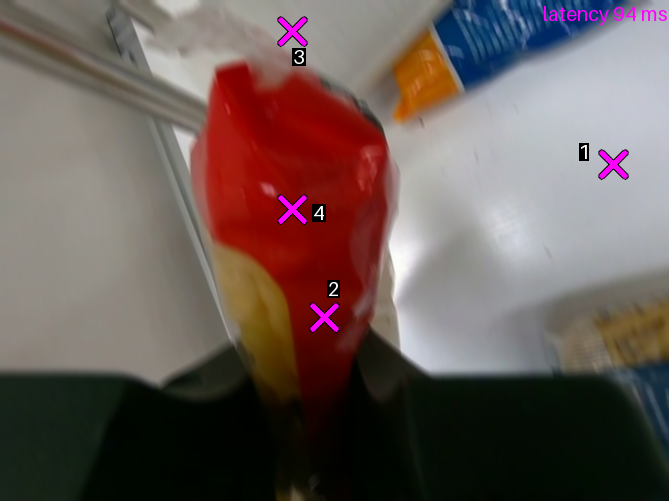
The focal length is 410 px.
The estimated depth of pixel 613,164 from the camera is 321 mm.
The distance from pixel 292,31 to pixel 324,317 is 352 mm.
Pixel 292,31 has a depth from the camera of 362 mm.
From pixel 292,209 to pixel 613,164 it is 342 mm.
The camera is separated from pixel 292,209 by 73 mm.
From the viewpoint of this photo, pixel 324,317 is 82 mm away.
